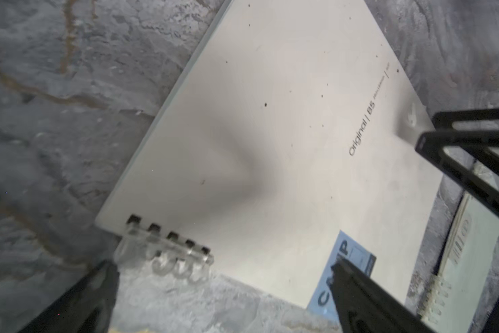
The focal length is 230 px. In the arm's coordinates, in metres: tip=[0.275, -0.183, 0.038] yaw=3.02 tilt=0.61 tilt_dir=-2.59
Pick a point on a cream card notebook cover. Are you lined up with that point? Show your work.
Cream card notebook cover: at (272, 160)
Where the gripper would land, going straight down: (201, 242)
Gap right in the image ≈ 0.046 m
Gap up in the image ≈ 0.037 m
Image right, in the arm's axes = (cos(yaw), sin(yaw)) = (cos(3.02), sin(3.02)) = (-0.993, 0.121)
Image up, in the arm's axes = (-sin(yaw), cos(yaw)) = (-0.121, -0.993)
Move = gap right * image right + gap up * image up = 0.046 * (-0.993, 0.121) + 0.037 * (-0.121, -0.993) = (-0.050, -0.031) m
Target = tip + move = (0.275, -0.183) + (-0.050, -0.031) = (0.225, -0.214) m
Distance to move = sqrt((-0.050)^2 + (-0.031)^2) = 0.059 m
Lined up (within 0.02 m)? 0.059 >= 0.02, so no
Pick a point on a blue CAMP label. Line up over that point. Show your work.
Blue CAMP label: at (346, 249)
Where the gripper would land, going straight down: (201, 242)
Gap right in the image ≈ 0.119 m
Gap up in the image ≈ -0.034 m
Image right, in the arm's axes = (cos(yaw), sin(yaw)) = (cos(3.02), sin(3.02)) = (-0.993, 0.121)
Image up, in the arm's axes = (-sin(yaw), cos(yaw)) = (-0.121, -0.993)
Move = gap right * image right + gap up * image up = 0.119 * (-0.993, 0.121) + (-0.034) * (-0.121, -0.993) = (-0.114, 0.048) m
Target = tip + move = (0.275, -0.183) + (-0.114, 0.048) = (0.161, -0.135) m
Distance to move = sqrt((-0.114)^2 + 0.048^2) = 0.124 m
Lined up already (within 0.02 m)? 0.124 >= 0.02, so no
